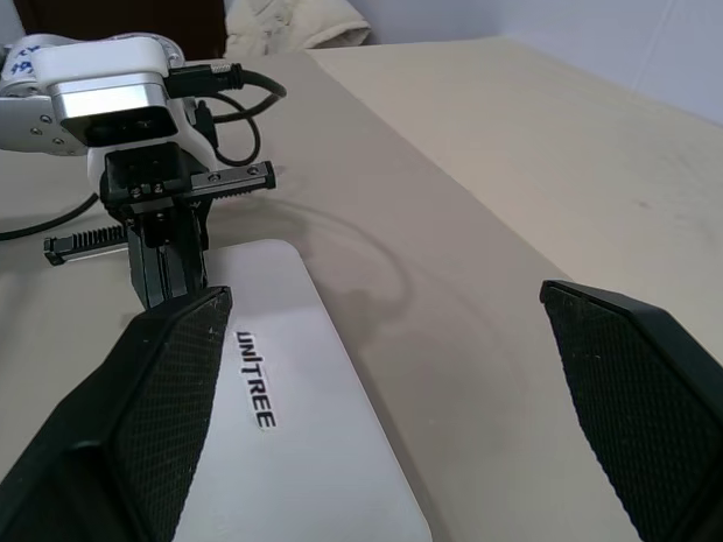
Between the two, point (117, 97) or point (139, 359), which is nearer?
point (139, 359)

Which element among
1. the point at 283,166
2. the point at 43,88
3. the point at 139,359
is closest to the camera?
the point at 139,359

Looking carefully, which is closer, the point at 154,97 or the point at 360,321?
the point at 154,97

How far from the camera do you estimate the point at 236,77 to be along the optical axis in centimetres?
21.7

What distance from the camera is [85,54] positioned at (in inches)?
6.80

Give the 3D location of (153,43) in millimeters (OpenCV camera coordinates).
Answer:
(-85, -93, 182)

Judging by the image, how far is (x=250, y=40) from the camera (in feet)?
3.626

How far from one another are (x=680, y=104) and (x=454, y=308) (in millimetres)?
507

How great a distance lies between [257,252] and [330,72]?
1.317ft

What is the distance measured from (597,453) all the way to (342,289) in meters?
0.215

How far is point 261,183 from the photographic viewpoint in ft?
0.788

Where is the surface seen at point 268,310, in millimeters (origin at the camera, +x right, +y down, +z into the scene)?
(-54, 23, 266)

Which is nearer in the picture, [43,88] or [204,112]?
[43,88]

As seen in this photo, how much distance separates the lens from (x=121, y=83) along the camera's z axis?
17.5cm

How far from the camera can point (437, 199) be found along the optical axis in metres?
0.386

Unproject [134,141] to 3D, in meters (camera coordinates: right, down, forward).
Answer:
(-0.104, -0.059, 0.206)

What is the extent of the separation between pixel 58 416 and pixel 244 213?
29.7 centimetres

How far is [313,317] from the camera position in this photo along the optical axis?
10.36 inches

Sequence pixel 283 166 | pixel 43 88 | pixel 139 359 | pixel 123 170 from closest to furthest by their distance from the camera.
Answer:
pixel 139 359 < pixel 43 88 < pixel 123 170 < pixel 283 166

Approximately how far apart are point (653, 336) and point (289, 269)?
0.243 metres

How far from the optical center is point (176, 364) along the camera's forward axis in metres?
0.072

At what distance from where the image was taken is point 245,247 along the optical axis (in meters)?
0.311

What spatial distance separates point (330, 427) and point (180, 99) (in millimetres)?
169
